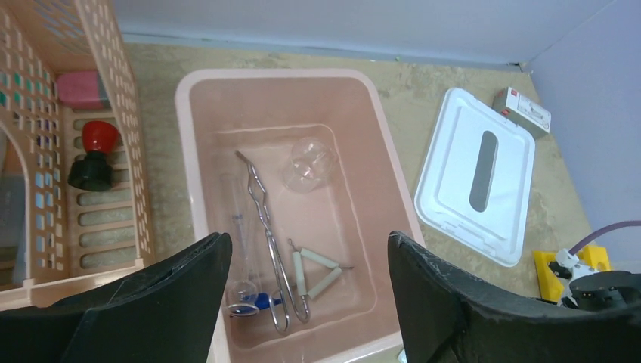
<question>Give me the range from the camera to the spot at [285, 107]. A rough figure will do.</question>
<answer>About 39 centimetres.</answer>
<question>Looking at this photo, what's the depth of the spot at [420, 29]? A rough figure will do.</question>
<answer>About 58 centimetres.</answer>
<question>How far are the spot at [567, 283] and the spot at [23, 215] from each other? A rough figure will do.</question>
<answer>About 62 centimetres.</answer>
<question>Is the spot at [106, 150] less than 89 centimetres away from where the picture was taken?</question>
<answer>Yes.</answer>
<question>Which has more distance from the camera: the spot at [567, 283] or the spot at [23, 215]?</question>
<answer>The spot at [567, 283].</answer>
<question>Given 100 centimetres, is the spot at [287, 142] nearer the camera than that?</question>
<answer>Yes.</answer>
